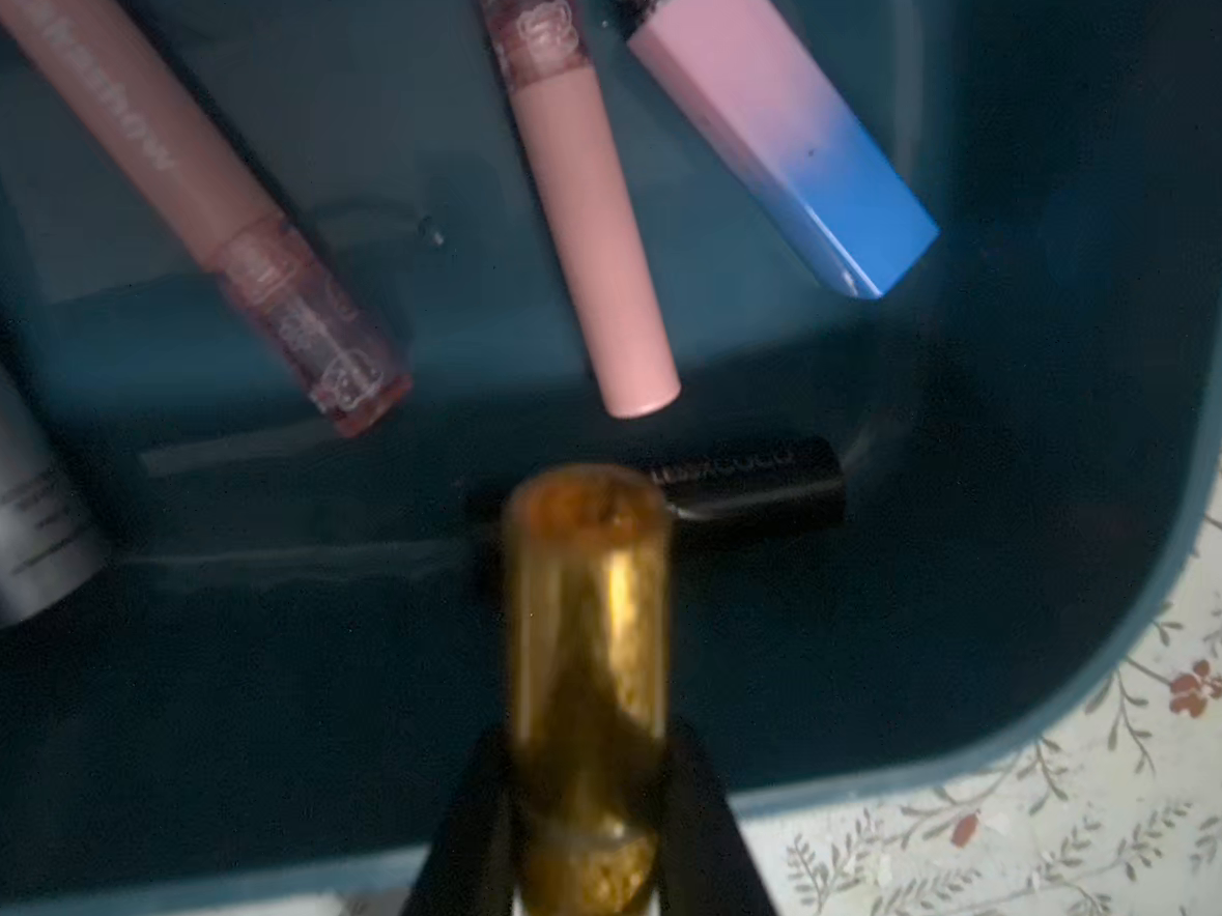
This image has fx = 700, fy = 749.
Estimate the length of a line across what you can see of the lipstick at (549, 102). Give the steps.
Real span ≈ 1.6 cm
Edge pixels: (513, 114), (599, 88)
Apparent span = √((599 - 513)² + (114 - 88)²) = 90 px
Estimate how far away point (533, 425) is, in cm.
15.1
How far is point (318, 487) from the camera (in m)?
0.15
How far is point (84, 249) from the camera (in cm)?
13.1
